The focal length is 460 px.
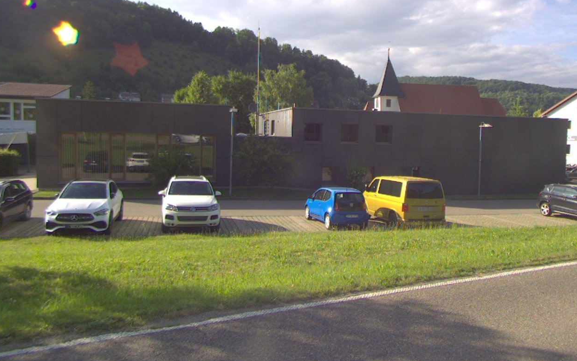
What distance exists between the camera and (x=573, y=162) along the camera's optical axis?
167 feet

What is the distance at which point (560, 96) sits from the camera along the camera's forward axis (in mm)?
57059

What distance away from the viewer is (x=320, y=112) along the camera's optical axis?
29718 mm

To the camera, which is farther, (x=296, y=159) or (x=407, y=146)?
(x=407, y=146)

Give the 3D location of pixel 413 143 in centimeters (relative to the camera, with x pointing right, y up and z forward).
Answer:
(882, 247, 3154)

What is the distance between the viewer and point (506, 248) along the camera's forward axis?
24.7ft

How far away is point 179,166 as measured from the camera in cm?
2627

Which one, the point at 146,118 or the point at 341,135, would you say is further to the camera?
the point at 341,135

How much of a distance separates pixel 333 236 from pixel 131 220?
953 centimetres

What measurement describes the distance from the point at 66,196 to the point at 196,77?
43260 mm

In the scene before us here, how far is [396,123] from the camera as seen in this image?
31072 millimetres

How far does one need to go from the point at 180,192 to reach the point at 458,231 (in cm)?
932

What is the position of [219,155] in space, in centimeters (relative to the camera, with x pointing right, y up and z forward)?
(-424, 149, 2859)

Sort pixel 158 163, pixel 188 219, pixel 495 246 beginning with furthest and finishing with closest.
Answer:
pixel 158 163
pixel 188 219
pixel 495 246

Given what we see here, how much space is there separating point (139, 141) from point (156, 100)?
1008 centimetres

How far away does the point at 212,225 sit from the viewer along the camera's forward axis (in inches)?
629

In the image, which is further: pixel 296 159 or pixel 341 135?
pixel 341 135

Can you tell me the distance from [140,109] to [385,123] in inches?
653

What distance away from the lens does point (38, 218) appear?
1708 cm

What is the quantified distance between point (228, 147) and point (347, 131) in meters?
10.7

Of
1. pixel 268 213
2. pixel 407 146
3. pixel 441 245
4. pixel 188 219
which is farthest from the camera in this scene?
pixel 407 146

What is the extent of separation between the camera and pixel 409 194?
1671 cm

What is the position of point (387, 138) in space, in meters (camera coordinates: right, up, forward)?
(6.90, 2.79, 31.13)
